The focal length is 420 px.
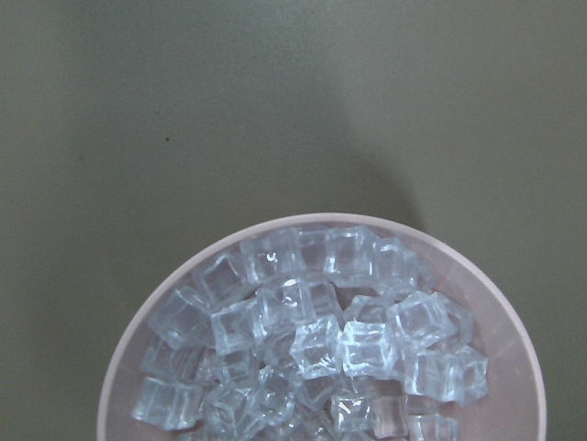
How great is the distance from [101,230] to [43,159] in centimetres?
5.5

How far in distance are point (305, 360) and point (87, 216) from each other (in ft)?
0.535

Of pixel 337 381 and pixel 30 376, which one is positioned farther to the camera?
pixel 30 376

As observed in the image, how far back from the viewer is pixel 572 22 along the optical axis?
27.0 cm

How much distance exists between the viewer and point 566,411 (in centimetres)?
30.0

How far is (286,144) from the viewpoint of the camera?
26.9cm

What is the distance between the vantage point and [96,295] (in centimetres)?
27.3

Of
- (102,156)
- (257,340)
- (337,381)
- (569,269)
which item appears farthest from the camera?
(569,269)

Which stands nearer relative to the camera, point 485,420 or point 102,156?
point 485,420

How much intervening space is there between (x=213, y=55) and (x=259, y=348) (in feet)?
0.575

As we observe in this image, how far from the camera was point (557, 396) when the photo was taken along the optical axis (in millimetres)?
298

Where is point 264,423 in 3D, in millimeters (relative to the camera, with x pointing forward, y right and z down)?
(235, -17, 113)

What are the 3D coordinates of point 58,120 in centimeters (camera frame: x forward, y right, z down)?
(26.0, -14.5, -6.0)

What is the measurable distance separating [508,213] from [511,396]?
0.123 m

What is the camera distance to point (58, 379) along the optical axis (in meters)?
0.278

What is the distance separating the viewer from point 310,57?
0.865 ft

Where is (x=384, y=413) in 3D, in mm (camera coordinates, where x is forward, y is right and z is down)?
(247, 53, 114)

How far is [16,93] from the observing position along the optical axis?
0.843 ft

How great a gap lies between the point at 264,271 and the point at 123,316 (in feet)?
0.423

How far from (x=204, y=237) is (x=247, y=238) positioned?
0.101 m

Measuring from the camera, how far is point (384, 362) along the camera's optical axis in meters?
0.213

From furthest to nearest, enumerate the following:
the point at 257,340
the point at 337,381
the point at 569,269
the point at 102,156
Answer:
the point at 569,269 → the point at 102,156 → the point at 337,381 → the point at 257,340

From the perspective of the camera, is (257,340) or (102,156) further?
(102,156)
